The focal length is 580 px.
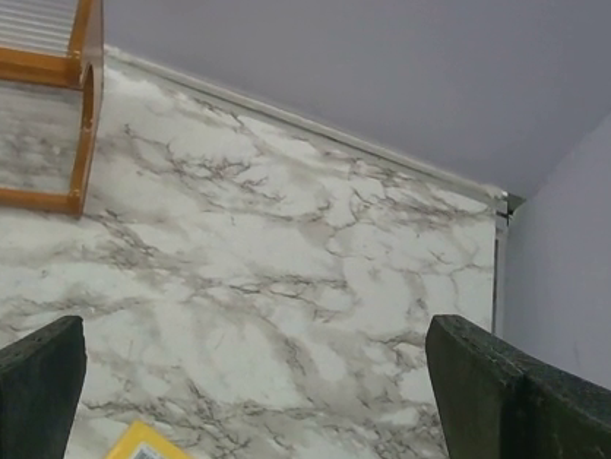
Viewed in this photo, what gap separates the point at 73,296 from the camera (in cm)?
52.5

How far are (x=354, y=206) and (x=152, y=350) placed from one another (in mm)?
289

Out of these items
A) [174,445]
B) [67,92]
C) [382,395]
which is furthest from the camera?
[67,92]

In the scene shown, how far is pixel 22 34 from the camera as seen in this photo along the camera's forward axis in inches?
21.83

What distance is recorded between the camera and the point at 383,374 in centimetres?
56.9

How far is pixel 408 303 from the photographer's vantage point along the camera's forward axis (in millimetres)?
626

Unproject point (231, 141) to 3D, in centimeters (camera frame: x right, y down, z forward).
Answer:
(-8.8, -10.4, 68.4)

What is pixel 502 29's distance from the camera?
1.987 ft

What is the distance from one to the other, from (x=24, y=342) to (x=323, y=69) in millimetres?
612

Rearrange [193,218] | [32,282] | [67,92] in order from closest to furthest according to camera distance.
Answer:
[32,282] < [193,218] < [67,92]

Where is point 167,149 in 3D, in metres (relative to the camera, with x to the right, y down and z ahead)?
(-0.156, -0.090, 0.650)

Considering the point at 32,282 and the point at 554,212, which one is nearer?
the point at 32,282

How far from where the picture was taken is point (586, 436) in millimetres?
75

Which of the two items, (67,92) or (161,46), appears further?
(161,46)

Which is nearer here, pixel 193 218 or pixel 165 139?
pixel 193 218

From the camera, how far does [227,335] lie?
54.7 cm

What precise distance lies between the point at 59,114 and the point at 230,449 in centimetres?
40.7

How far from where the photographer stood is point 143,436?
46.2 centimetres

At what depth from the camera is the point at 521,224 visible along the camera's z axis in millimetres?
753

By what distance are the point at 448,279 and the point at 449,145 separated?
0.181m

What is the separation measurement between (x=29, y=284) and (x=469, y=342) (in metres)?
0.493

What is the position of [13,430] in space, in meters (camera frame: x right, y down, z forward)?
(-0.054, 0.037, 0.103)

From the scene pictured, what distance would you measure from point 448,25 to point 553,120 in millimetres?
174
